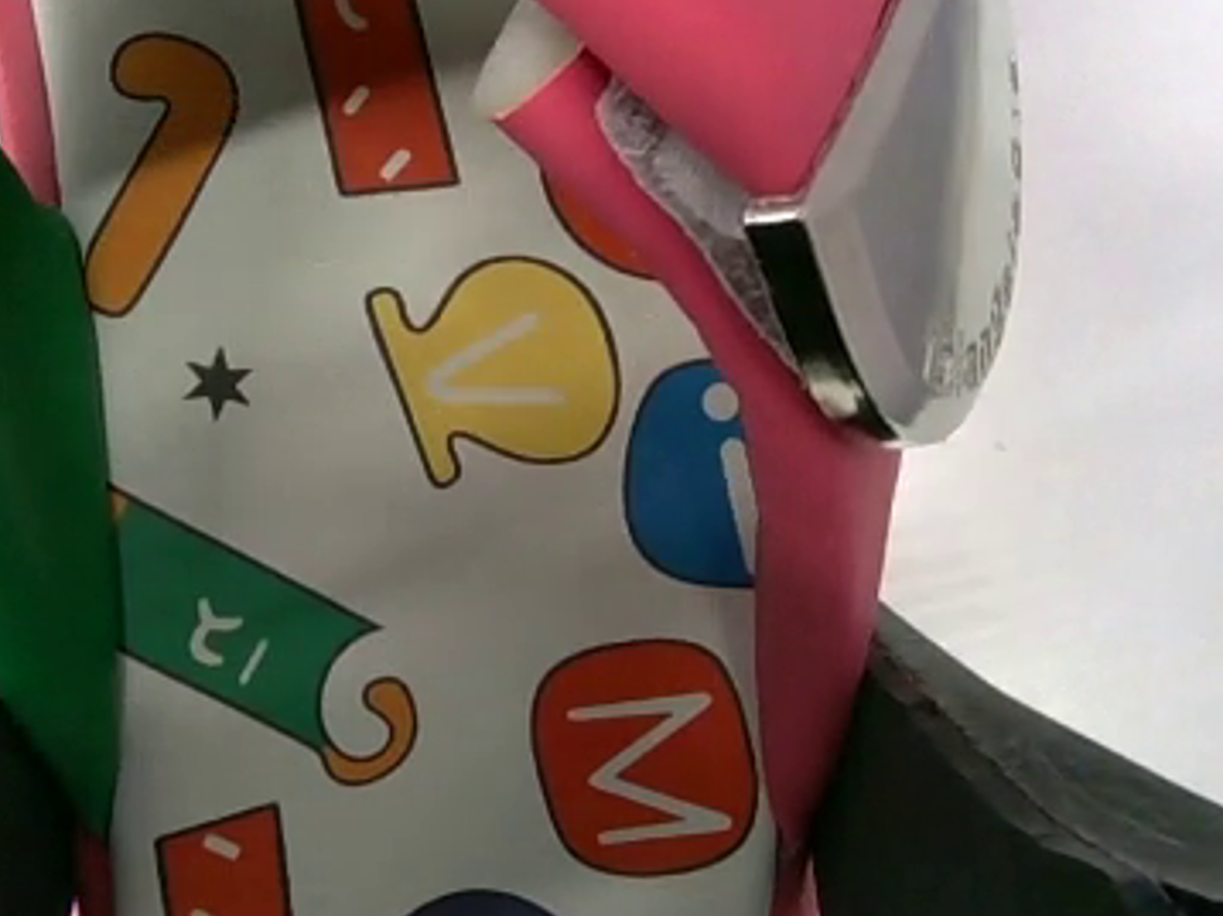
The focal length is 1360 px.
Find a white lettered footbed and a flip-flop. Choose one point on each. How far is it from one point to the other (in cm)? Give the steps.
White lettered footbed: at (445, 842), depth ~ 11.5 cm
Flip-flop: at (377, 483), depth ~ 11.1 cm
Offset in the image plane ~ 3.1 cm
Depth offset = 11.5 - 11.1 = 0.4 cm
Distance = sqrt(offset in the image plane**2 + depth offset**2) = sqrt(3.1**2 + 0.4**2) = 3.1 cm
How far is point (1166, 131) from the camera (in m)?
0.24
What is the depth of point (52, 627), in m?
0.11
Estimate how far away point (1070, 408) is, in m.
0.24
